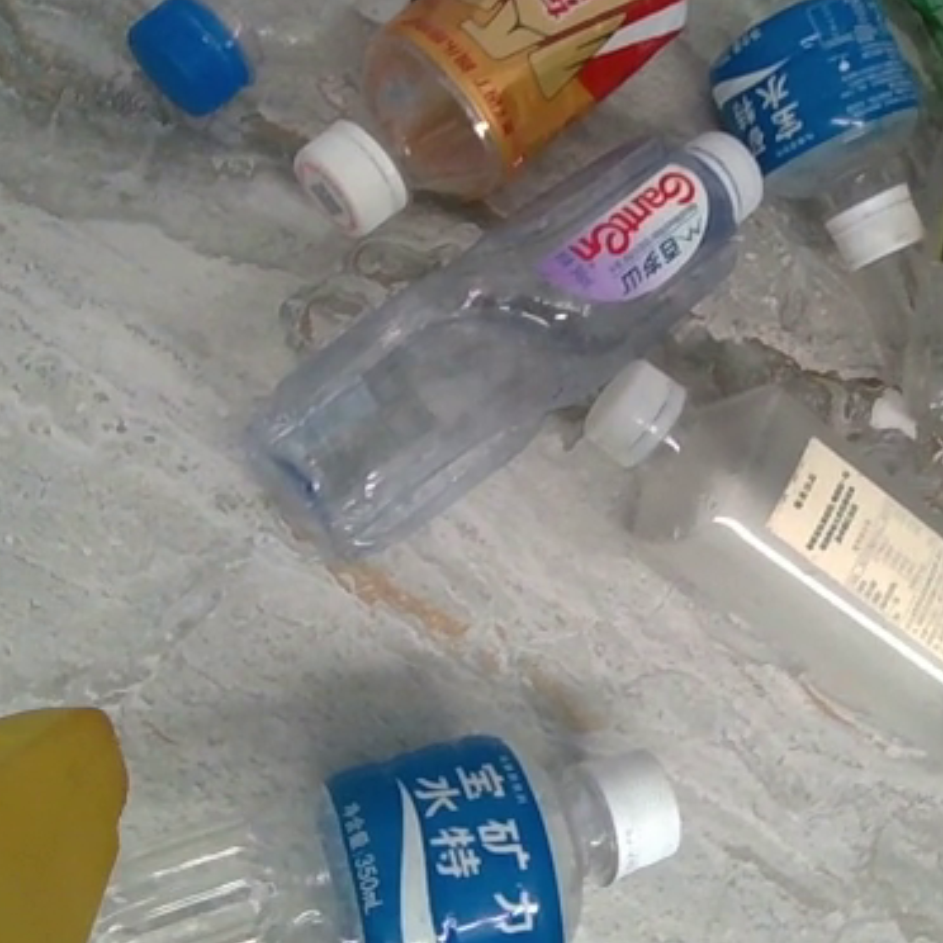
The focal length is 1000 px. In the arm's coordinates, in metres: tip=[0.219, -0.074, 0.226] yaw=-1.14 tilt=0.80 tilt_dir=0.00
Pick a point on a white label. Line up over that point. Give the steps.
White label: at (896, 564)
Going straight down, the gripper lands at: (317, 690)
Error right in the picture ≈ 0.159 m
Error up in the picture ≈ 0.036 m
Picture right, in the arm's axes = (cos(yaw), sin(yaw)) = (cos(-1.14), sin(-1.14)) = (0.418, -0.909)
Picture up, in the arm's axes = (-sin(yaw), cos(yaw)) = (0.909, 0.418)
Move = error right · picture right + error up · picture up = 0.159 · (0.418, -0.909) + 0.036 · (0.909, 0.418) = (0.099, -0.129) m
Goal = tip + move = (0.219, -0.074) + (0.099, -0.129) = (0.318, -0.203) m
Distance to move = √(0.099² + (-0.129)²) = 0.163 m
Lined up to begin with (within 0.02 m)? 0.163 ≥ 0.02, so no
